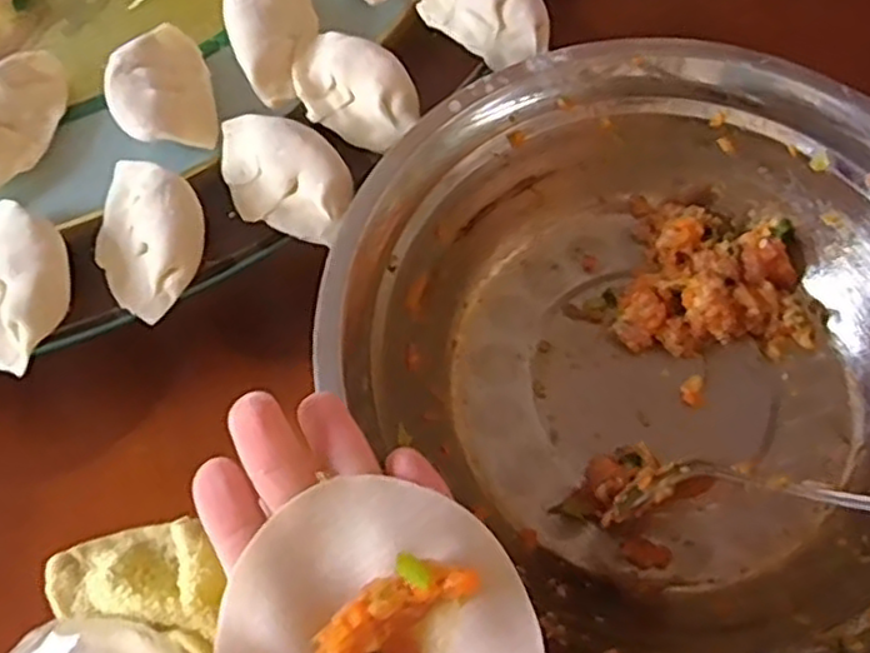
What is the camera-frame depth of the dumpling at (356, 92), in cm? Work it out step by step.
Edge pixels: (300, 55), (415, 123)
Physical size across the line of sight ≈ 5.6 cm
Size in pixels = √((415 - 300)² + (123 - 55)²) = 134 px
Focal length ≈ 790 px
Depth = focal length · physical size / size in pixels = 790 · 5.6 / 134 = 33.0 cm
